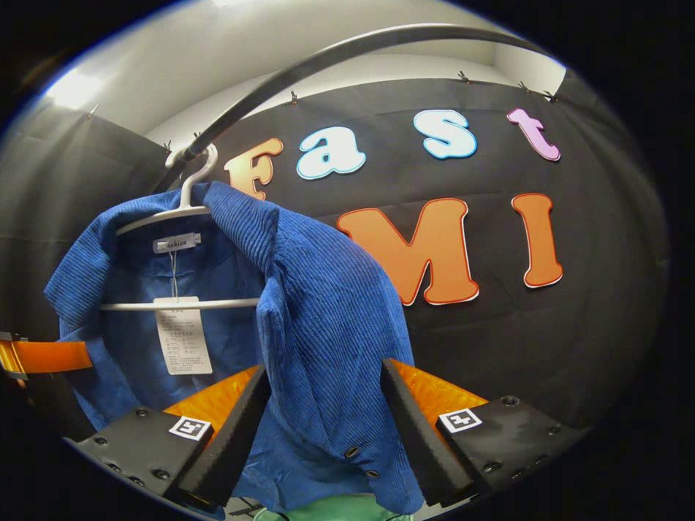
point x=351, y=343 or point x=324, y=119 nearer to camera
[1] point x=324, y=119
[2] point x=351, y=343
Answer: 2
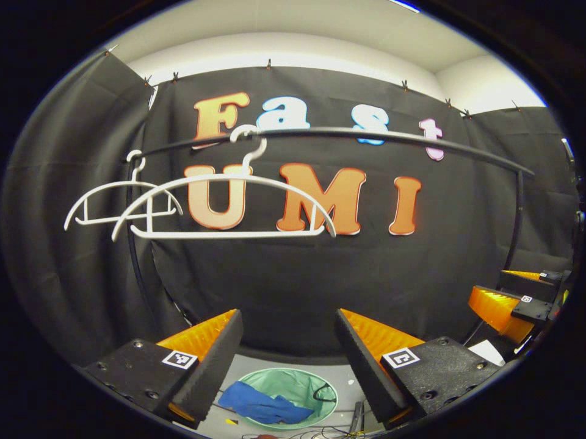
point x=405, y=302 or point x=395, y=153 nearer to camera
[1] point x=395, y=153
[2] point x=405, y=302
Answer: 1
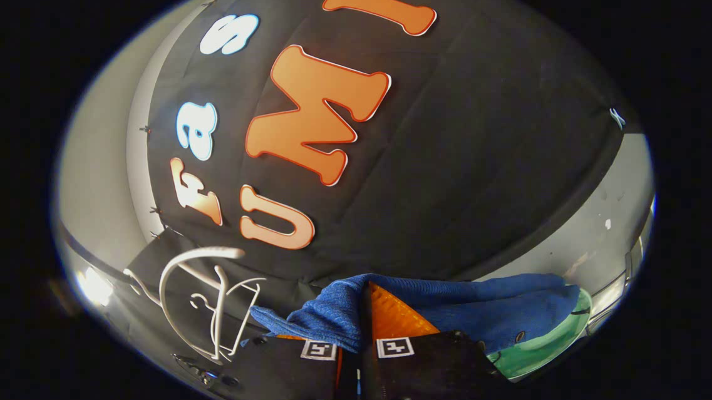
point x=455, y=263 or point x=303, y=104 nearer to camera
[1] point x=303, y=104
[2] point x=455, y=263
Answer: 1
